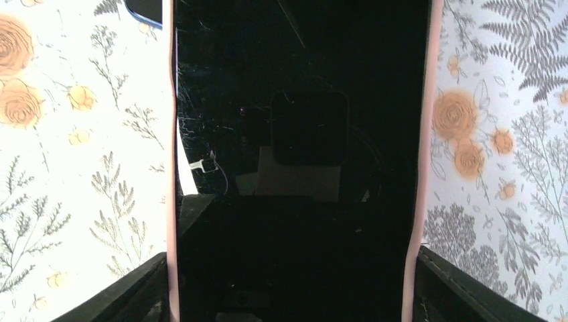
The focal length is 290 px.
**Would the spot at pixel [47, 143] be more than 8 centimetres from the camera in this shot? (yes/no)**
yes

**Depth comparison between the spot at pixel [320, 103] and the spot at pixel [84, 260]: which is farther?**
the spot at pixel [84, 260]

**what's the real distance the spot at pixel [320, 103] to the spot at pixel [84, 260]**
20.8 centimetres

